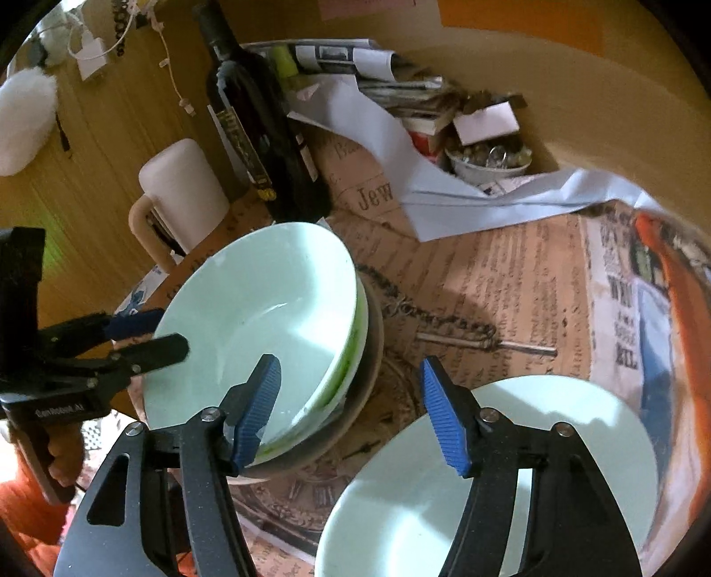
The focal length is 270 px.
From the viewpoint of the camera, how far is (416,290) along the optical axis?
21.0cm

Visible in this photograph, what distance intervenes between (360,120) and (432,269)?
0.168 meters

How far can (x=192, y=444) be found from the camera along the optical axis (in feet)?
0.189

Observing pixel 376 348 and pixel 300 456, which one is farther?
pixel 376 348

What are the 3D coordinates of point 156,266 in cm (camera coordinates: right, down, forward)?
(-25.7, -3.6, 30.1)

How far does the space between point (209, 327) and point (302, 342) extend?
74 mm

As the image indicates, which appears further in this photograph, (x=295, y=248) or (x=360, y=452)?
(x=295, y=248)

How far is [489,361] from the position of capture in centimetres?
15.9

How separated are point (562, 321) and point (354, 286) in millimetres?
168

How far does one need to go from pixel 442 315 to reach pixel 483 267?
62mm

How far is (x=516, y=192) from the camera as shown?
0.235 meters

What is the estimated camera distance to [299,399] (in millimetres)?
146

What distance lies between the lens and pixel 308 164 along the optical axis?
266 millimetres

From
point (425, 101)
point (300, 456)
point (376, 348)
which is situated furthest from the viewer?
point (425, 101)

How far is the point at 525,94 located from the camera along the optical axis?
8.42 inches

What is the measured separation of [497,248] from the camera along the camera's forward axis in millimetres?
220

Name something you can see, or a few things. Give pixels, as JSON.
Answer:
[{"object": "grey-rimmed bowl", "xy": [375, 337]}, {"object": "pale green plate", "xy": [533, 425]}]

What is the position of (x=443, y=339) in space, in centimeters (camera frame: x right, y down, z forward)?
(6.6, 3.2, 17.9)
